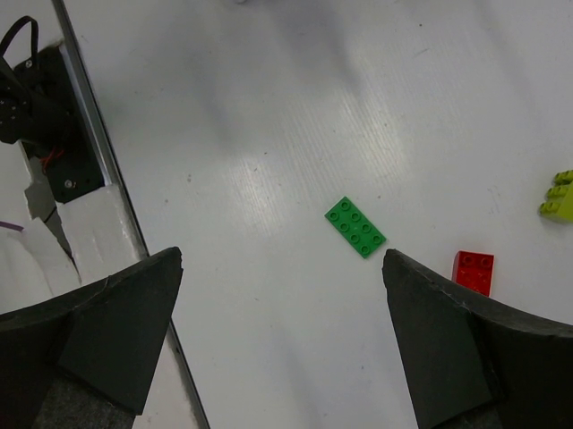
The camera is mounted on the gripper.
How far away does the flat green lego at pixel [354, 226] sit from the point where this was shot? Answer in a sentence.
The range from the camera to the flat green lego at pixel [354, 226] is 0.375 m.
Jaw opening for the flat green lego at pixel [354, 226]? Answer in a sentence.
The span of the flat green lego at pixel [354, 226] from edge to edge is 0.031 m.
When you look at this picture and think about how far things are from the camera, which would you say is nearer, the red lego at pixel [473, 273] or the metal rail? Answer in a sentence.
From the camera's viewpoint, the closer of the red lego at pixel [473, 273] and the metal rail is the red lego.
